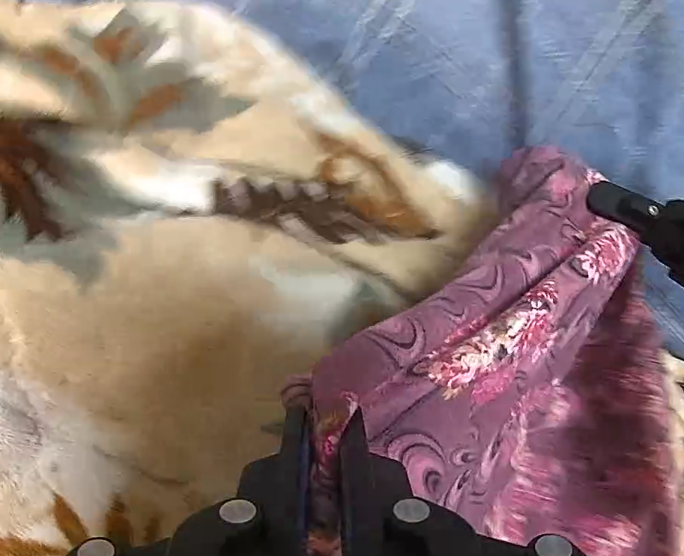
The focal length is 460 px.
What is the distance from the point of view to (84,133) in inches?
6.36

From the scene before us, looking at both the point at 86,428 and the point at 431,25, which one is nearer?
the point at 86,428

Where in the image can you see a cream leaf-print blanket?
(7,259)

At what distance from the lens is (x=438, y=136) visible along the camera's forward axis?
29.9 centimetres

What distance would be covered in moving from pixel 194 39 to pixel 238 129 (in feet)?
0.199

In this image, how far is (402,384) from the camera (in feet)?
0.426

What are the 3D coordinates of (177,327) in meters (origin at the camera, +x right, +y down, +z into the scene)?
(-0.063, 0.019, 0.169)

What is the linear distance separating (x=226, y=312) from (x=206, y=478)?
0.222 ft

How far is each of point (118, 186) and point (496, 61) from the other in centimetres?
25.1

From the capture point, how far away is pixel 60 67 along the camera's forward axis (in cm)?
16.0

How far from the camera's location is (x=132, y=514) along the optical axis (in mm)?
133

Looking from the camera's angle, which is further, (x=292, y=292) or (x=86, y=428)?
(x=292, y=292)

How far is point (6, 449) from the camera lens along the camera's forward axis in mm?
114

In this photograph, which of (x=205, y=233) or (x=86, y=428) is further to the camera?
(x=205, y=233)

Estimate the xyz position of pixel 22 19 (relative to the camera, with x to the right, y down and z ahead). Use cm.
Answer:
(-14.5, -12.3, 14.9)

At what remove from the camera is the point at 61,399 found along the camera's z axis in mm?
132

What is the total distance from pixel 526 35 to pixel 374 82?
0.114 meters

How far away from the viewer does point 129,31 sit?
190 mm

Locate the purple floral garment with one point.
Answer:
(494,379)
